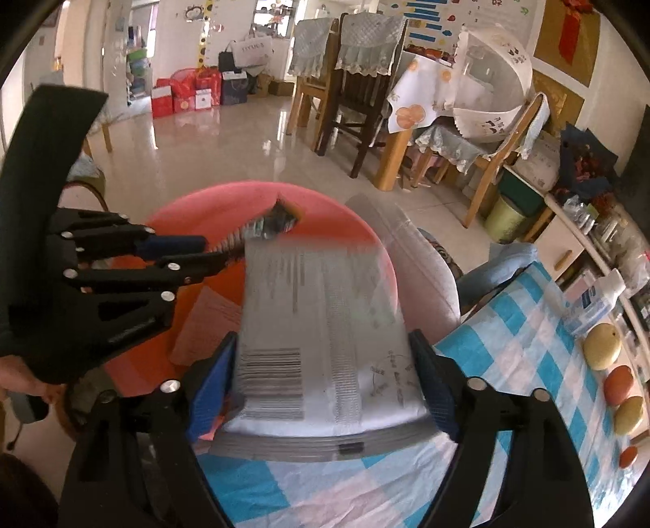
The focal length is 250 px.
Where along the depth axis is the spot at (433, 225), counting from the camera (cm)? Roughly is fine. 120 centimetres.
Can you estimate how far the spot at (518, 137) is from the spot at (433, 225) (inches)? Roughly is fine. 27 inches.
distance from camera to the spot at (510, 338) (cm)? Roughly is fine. 23 centimetres.
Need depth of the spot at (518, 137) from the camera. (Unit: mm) 812 millimetres.
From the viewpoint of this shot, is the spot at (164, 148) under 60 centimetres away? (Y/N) N.
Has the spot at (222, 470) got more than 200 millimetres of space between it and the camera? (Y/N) N.
